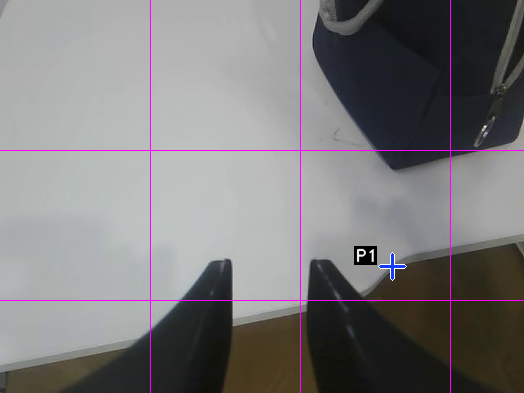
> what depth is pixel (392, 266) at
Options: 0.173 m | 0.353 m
0.353 m
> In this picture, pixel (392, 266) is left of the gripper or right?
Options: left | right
right
